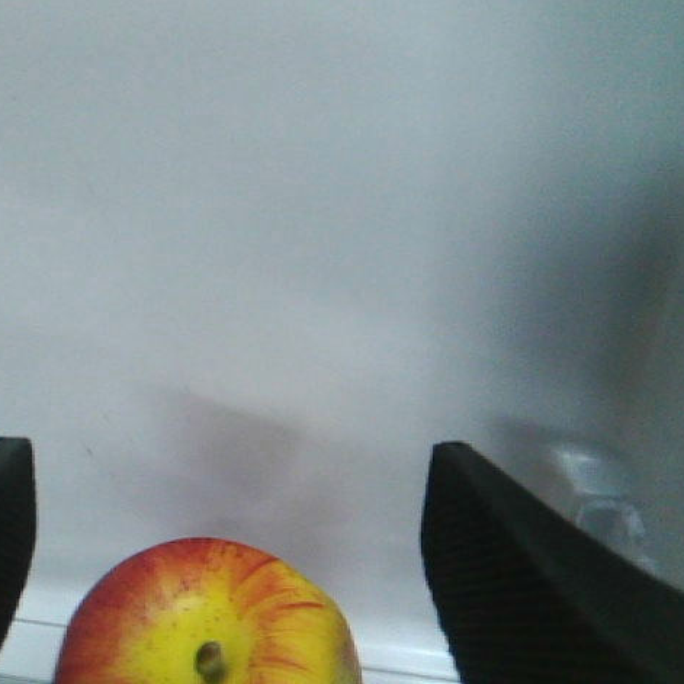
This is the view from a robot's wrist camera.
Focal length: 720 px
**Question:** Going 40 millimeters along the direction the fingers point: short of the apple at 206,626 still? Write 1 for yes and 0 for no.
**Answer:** 0

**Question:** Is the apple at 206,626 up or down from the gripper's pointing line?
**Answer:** down

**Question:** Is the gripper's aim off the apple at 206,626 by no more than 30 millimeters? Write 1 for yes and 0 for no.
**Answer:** 0

